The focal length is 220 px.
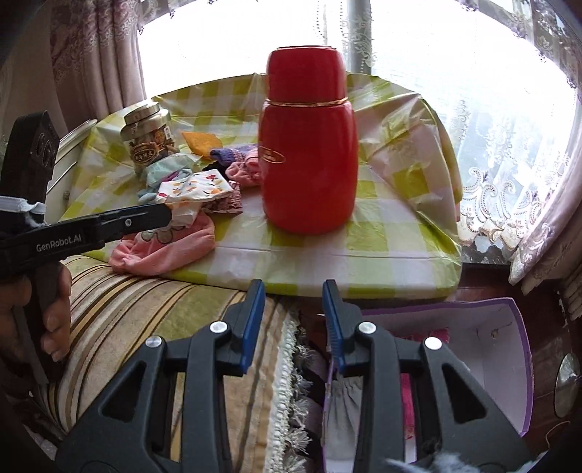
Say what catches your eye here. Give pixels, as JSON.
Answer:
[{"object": "purple box", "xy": [509, 342]}]

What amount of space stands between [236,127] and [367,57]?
1.617 feet

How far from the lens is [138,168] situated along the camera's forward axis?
17.43 inches

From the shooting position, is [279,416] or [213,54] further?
[213,54]

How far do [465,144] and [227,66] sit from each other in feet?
2.90

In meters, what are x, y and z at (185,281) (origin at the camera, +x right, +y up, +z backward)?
(-0.144, -0.074, -0.267)

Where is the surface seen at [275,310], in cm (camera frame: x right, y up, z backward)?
(-2.1, -9.4, -23.7)

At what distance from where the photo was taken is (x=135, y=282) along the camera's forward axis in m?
0.23

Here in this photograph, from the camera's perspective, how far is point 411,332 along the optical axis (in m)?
0.26

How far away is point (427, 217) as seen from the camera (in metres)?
0.30

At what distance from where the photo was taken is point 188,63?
580 mm

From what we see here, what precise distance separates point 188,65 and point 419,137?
780 millimetres

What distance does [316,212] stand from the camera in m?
0.27

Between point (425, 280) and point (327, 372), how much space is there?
0.16m

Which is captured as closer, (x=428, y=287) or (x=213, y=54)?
(x=428, y=287)

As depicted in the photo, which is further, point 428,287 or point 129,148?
point 129,148

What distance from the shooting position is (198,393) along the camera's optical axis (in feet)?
0.15

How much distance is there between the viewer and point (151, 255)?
10.05 inches
